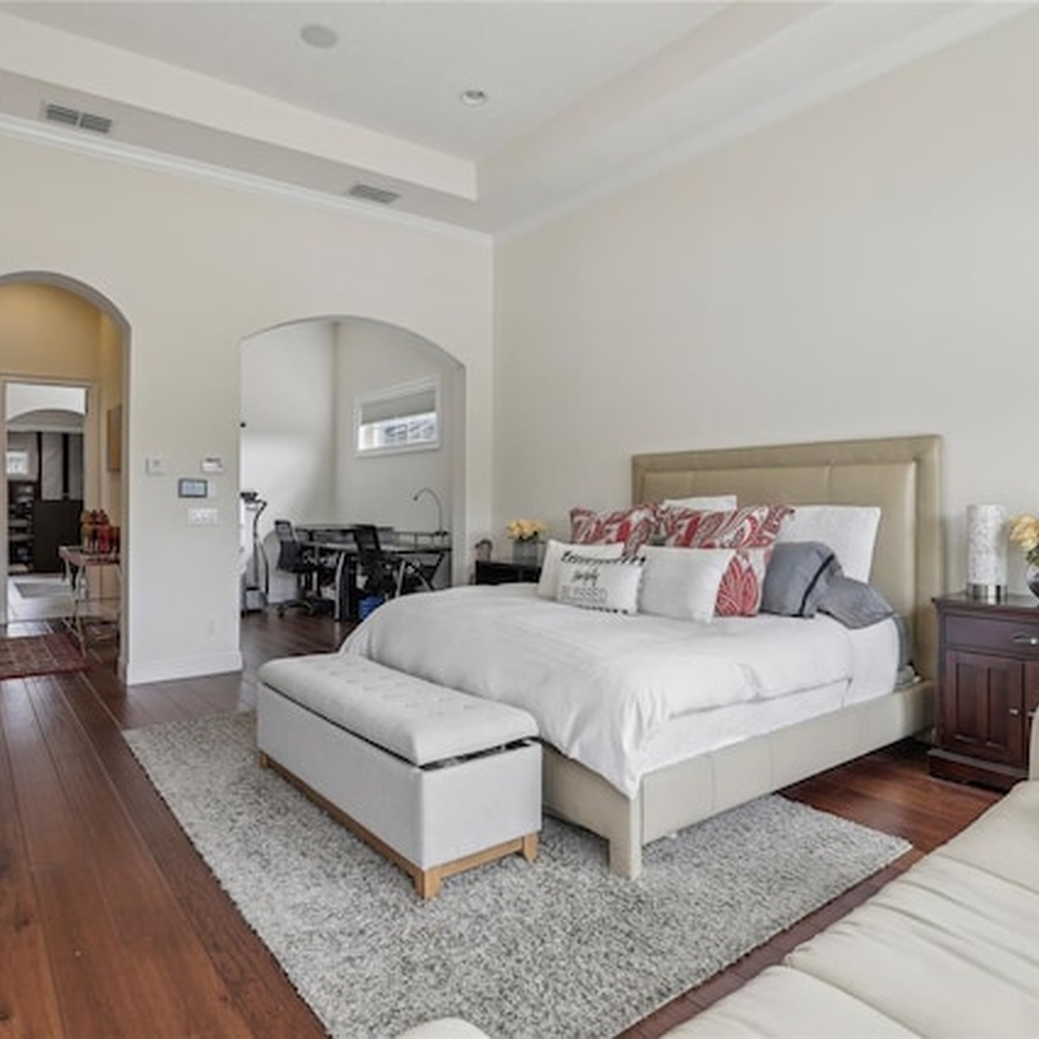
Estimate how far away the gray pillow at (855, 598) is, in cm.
347.3
